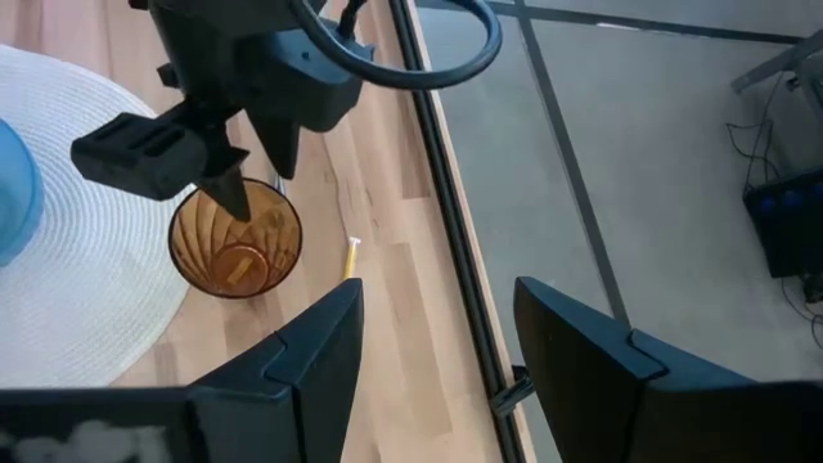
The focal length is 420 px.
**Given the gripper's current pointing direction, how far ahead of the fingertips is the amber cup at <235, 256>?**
30.4 cm

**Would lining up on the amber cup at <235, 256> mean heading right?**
no

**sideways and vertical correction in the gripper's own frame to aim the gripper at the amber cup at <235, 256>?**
19.2 cm to the left, 12.5 cm down

